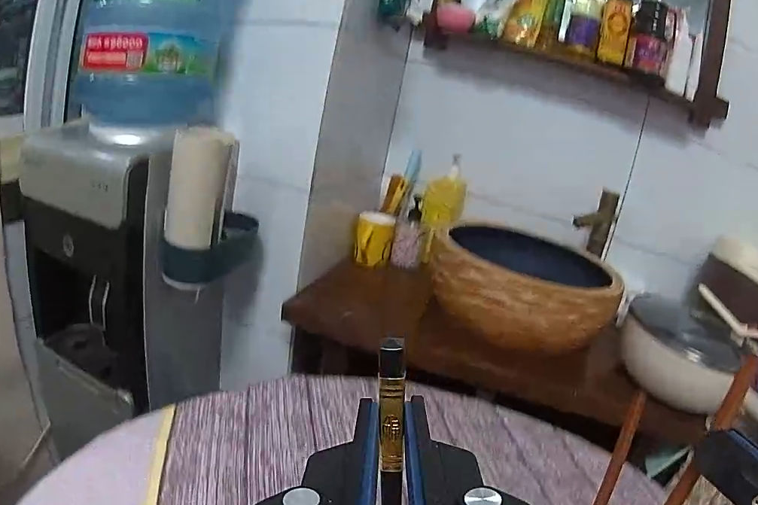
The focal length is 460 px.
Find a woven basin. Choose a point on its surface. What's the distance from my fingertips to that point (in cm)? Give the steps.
Where the fingertips would meet: pixel (391, 413), depth ≈ 13.1 cm
Woven basin: pixel (531, 293), depth ≈ 69.6 cm
Forward = object depth - fingertip depth = 69.6 - 13.1 = 56.5 cm
Right of the fingertips ≈ 21.5 cm
Down from the fingertips ≈ -3.5 cm
Total distance = √(forward² + right² + down²) = √(56.5² + 21.5² + (-3.5)²) = 60.6 cm
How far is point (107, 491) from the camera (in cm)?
34.5
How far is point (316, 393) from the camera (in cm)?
56.7
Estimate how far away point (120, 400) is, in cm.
69.1
